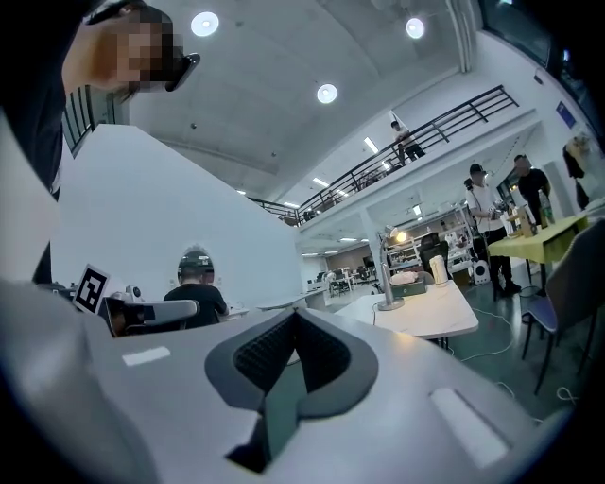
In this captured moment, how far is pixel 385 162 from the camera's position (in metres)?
3.170

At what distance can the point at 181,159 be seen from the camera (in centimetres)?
171.0

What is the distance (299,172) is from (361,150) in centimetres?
282.6

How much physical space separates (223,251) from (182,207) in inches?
32.91

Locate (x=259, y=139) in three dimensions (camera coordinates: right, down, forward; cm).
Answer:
(-147.9, -369.4, 461.3)

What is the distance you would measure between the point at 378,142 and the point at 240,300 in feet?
22.404

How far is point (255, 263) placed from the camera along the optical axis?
6.980 ft

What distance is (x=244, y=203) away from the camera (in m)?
2.323

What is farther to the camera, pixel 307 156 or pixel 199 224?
pixel 307 156

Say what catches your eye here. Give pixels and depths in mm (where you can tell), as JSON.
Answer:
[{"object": "white table", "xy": [421, 315], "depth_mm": 423}, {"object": "lamp", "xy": [387, 272]}, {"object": "seated person", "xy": [195, 293], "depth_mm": 866}]

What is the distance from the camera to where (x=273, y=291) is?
2171mm

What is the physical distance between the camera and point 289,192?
7345 mm

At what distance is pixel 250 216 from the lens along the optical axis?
2.335 metres

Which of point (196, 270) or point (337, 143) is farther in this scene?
point (337, 143)

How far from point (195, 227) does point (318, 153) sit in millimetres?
4632

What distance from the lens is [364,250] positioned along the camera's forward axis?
7.475 meters

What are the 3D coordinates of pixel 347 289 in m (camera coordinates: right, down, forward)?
(2.363, 2.522, 6.591)

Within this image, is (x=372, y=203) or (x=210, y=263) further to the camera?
(x=372, y=203)
